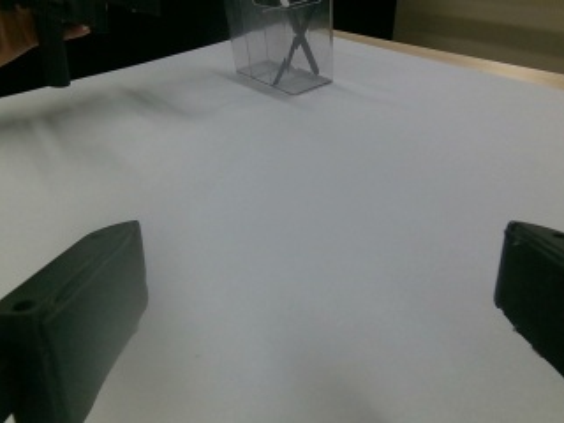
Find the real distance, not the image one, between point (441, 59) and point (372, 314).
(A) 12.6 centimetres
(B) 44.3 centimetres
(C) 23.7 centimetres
B
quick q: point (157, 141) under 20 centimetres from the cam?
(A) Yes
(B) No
B
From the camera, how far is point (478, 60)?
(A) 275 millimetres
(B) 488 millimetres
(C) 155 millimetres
B
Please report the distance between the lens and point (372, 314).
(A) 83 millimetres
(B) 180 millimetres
B
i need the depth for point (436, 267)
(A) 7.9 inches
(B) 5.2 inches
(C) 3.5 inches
A
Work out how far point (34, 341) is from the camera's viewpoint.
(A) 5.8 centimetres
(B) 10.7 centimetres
A
